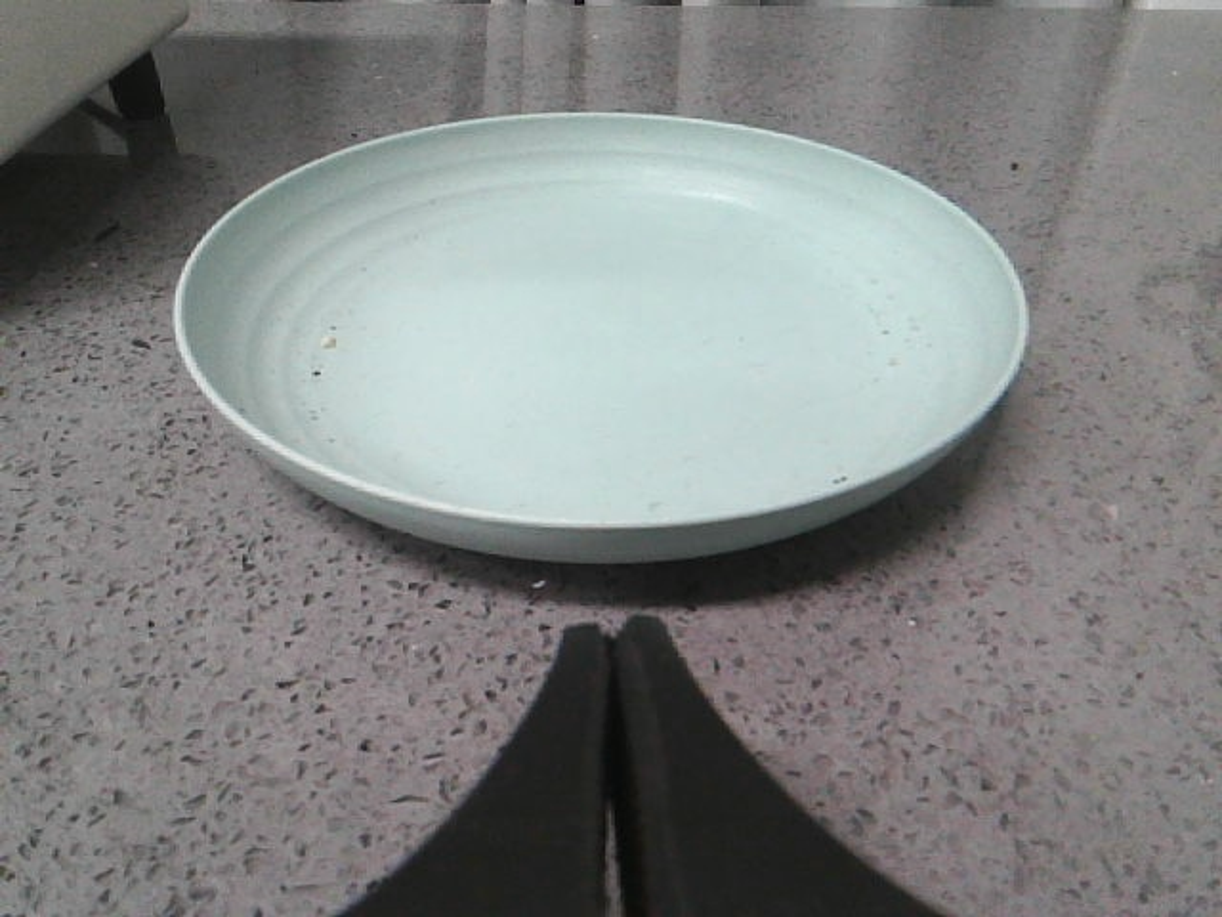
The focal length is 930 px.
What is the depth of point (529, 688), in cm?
16.3
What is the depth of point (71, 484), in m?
0.204
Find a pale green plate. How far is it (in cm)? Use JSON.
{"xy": [537, 335], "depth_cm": 25.0}
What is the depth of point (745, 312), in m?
0.259
